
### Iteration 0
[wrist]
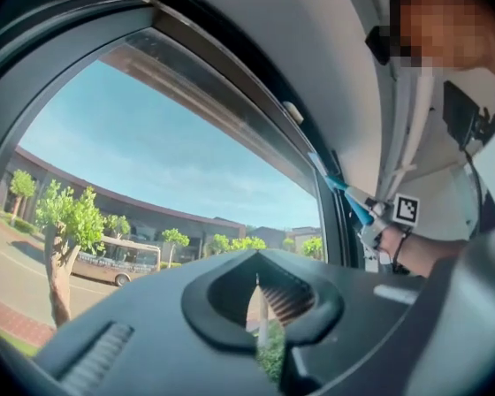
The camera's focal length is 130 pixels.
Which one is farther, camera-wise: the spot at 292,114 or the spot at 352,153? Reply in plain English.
From the camera's viewpoint, the farther of the spot at 292,114 and the spot at 352,153 is the spot at 352,153.


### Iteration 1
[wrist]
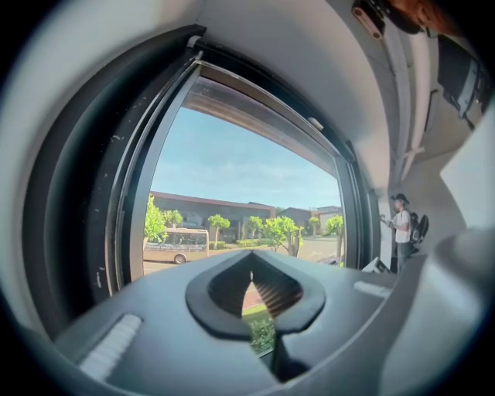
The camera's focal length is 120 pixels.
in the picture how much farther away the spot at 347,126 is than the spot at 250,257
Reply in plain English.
The depth of the spot at 347,126 exceeds that of the spot at 250,257 by 32.2cm.

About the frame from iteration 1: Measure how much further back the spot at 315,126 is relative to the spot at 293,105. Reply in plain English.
The offset in depth of the spot at 315,126 relative to the spot at 293,105 is 5.5cm.

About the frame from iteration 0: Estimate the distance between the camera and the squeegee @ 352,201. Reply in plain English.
The range from the camera to the squeegee @ 352,201 is 28.2cm.

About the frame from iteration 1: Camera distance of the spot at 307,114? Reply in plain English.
In camera coordinates, the spot at 307,114 has a depth of 26.4cm.

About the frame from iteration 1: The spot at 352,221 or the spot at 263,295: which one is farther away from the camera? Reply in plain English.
As for the spot at 352,221 and the spot at 263,295, the farther away is the spot at 352,221.

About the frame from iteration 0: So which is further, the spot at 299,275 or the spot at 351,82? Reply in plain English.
Measured from the camera, the farther of the spot at 299,275 and the spot at 351,82 is the spot at 351,82.

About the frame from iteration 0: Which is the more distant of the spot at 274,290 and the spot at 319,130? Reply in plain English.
From the camera's viewpoint, the farther of the spot at 274,290 and the spot at 319,130 is the spot at 319,130.

